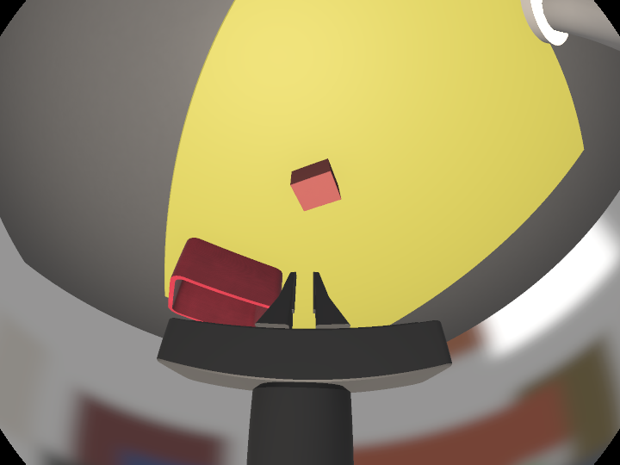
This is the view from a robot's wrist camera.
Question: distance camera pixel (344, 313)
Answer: 47.6 centimeters

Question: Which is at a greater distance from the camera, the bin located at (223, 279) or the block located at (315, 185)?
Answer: the bin

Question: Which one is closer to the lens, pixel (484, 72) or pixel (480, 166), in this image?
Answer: pixel (484, 72)

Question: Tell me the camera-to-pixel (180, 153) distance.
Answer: 22.1 centimeters

